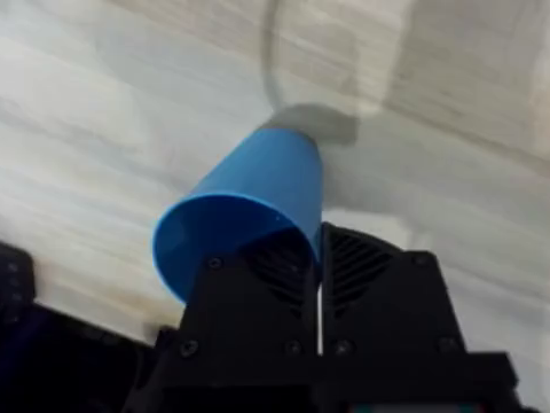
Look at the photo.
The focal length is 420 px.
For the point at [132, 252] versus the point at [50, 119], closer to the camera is the point at [50, 119].
